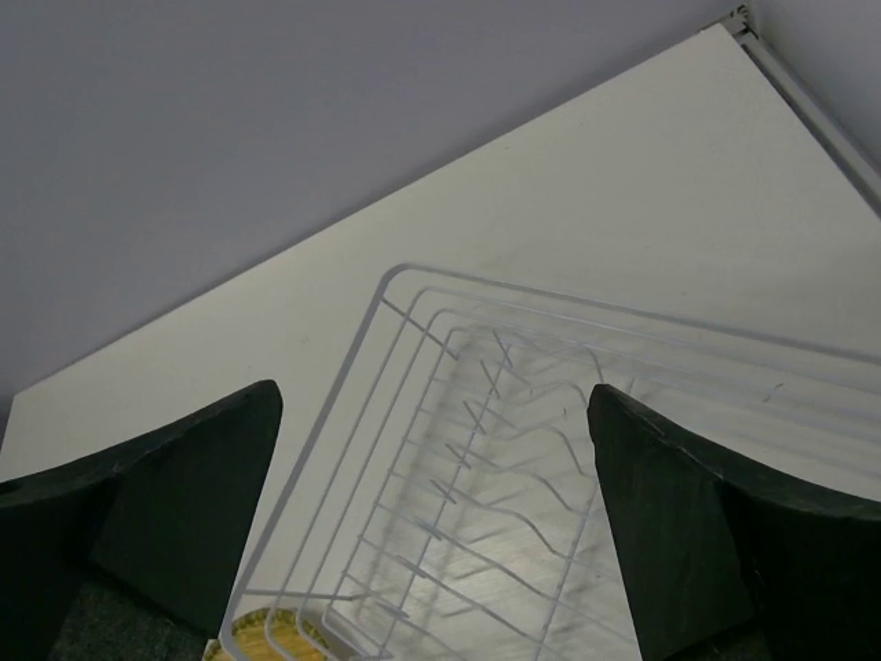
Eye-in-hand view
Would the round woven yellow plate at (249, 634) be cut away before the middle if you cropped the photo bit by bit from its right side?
no
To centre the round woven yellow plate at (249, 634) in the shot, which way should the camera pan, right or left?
left
